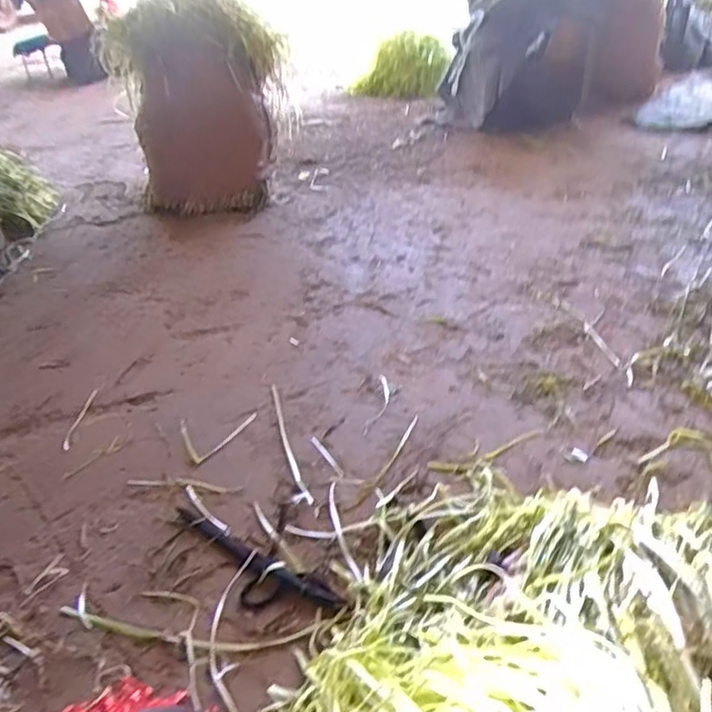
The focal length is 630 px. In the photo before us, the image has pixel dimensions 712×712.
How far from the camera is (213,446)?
3.922ft

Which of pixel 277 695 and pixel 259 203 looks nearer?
pixel 277 695

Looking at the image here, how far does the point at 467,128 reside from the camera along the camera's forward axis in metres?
2.58

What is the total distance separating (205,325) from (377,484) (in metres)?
0.68

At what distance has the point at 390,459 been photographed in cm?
110.8

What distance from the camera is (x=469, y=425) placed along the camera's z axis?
1.18m

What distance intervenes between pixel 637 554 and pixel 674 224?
1310 mm

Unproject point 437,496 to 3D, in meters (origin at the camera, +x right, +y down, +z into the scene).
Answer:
(0.133, 0.229, 1.027)

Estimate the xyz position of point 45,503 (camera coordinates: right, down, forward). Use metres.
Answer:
(-0.540, 0.257, 1.106)

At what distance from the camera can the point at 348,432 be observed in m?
1.17

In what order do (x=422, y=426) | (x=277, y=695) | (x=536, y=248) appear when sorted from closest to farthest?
(x=277, y=695) → (x=422, y=426) → (x=536, y=248)

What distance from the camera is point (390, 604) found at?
84.8cm

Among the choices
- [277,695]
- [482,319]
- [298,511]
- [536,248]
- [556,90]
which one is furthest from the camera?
[556,90]

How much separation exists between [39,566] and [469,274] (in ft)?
3.77

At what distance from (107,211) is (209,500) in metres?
1.51

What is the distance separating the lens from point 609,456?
3.542 feet

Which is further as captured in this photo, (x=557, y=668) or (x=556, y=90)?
(x=556, y=90)

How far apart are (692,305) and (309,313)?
0.89 metres

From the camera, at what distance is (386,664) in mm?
751

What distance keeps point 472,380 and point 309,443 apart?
0.36 m

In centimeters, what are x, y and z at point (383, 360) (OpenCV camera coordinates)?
(6.0, 1.0, 135.7)

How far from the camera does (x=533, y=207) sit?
189.0 centimetres

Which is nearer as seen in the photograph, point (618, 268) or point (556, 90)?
point (618, 268)
